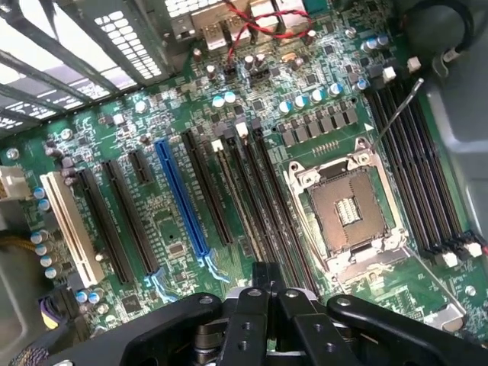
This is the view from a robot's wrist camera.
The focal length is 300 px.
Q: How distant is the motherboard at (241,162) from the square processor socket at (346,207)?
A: roughly 90 millimetres
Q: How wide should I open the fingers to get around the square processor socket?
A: roughly 48 millimetres
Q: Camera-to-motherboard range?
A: roughly 225 millimetres
